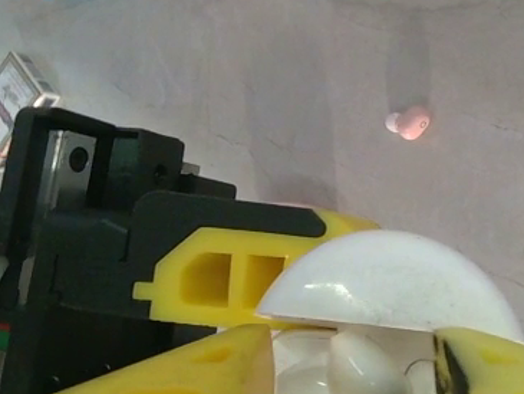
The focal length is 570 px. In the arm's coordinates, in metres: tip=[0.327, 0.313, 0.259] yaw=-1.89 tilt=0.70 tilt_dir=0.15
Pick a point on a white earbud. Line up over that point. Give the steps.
White earbud: pixel (361, 367)
Going straight down, the gripper lands at: (370, 345)
Error right in the image ≈ -0.002 m
Error up in the image ≈ -0.004 m
Image right, in the arm's axes = (cos(yaw), sin(yaw)) = (cos(-1.89), sin(-1.89)) = (-0.314, -0.949)
Image up, in the arm's axes = (-sin(yaw), cos(yaw)) = (0.949, -0.314)
Move = error right · image right + error up · image up = -0.002 · (-0.314, -0.949) + (-0.004) · (0.949, -0.314) = (-0.003, 0.003) m
New position = tip + move = (0.327, 0.313) + (-0.003, 0.003) = (0.324, 0.316) m
Distance to move = √((-0.003)² + 0.003²) = 0.004 m
Already lined up (within 0.02 m)? 0.004 < 0.02, so yes
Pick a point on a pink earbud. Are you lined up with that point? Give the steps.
Pink earbud: pixel (406, 124)
Going straight down, the gripper lands at: (370, 345)
Error right in the image ≈ -0.054 m, after correcting for the viewing angle (in raw pixels, the point is right of the landing spot)
Error up in the image ≈ 0.083 m
Image right, in the arm's axes = (cos(yaw), sin(yaw)) = (cos(-1.89), sin(-1.89)) = (-0.314, -0.949)
Image up, in the arm's axes = (-sin(yaw), cos(yaw)) = (0.949, -0.314)
Move = error right · image right + error up · image up = -0.054 · (-0.314, -0.949) + 0.083 · (0.949, -0.314) = (0.096, 0.025) m
New position = tip + move = (0.327, 0.313) + (0.096, 0.025) = (0.423, 0.338) m
Distance to move = √(0.096² + 0.025²) = 0.099 m
Lined up (within 0.02 m)? 0.099 ≥ 0.02, so no
